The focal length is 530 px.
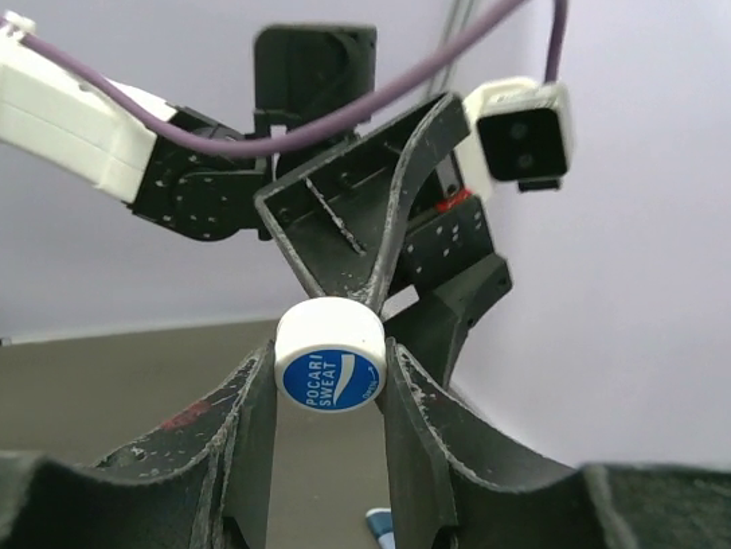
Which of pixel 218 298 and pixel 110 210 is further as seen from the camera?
pixel 218 298

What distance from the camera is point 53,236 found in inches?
28.13

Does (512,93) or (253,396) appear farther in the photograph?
(512,93)

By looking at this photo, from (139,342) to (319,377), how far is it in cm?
71.1

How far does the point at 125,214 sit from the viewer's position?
29.67 inches

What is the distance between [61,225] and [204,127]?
1.699 feet

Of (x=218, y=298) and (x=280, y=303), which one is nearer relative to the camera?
(x=218, y=298)

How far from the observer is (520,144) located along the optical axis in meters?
0.27

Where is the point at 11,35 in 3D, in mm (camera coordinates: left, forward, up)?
(194, 281, 131)

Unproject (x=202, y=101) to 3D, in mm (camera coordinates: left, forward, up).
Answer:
(228, 729, 241)

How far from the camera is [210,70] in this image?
71.4 cm

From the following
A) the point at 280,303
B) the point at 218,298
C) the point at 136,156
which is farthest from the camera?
the point at 280,303

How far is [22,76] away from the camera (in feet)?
0.91

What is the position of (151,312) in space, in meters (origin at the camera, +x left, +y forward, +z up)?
(0.355, 0.858, -0.064)

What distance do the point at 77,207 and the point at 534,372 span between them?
0.70 m

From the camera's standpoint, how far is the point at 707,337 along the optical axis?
2.003 feet

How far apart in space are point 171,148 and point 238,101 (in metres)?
0.50

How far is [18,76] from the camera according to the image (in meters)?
0.28

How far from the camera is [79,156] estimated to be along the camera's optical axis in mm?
294

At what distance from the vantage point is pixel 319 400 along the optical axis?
5.28 inches

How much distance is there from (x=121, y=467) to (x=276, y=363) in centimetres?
6.2

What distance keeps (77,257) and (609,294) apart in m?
0.74

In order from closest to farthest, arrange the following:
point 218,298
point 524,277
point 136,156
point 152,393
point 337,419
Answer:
point 136,156, point 152,393, point 337,419, point 524,277, point 218,298
